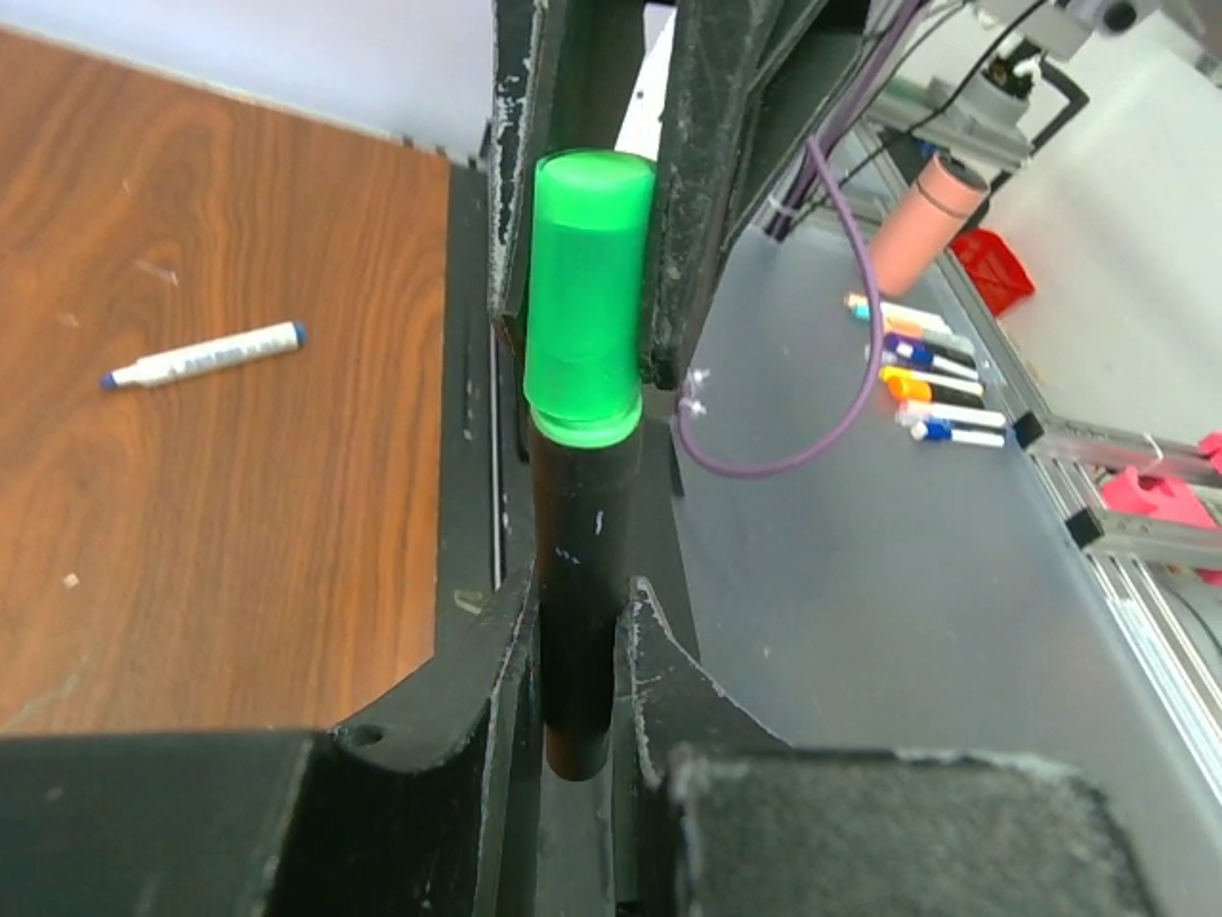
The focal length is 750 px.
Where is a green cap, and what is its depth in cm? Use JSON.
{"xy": [592, 191], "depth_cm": 9.0}
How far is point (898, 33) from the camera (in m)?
0.63
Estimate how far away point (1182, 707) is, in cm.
56.9
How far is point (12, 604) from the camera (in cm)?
31.4
